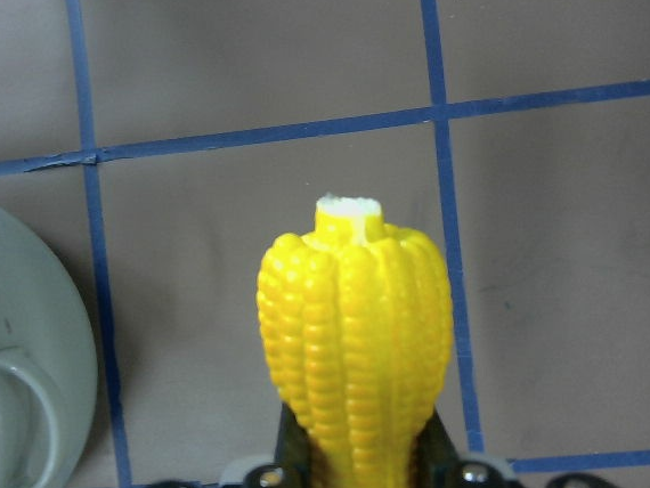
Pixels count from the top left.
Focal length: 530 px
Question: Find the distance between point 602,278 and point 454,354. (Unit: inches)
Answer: Straight line: 4.2in.

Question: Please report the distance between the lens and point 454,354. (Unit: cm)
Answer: Its depth is about 35.1cm.

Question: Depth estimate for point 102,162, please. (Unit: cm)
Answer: Somewhere near 36.3cm.

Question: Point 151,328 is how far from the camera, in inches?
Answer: I'd say 14.4in.

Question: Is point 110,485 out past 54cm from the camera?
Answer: No.

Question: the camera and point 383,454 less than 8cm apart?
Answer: No.

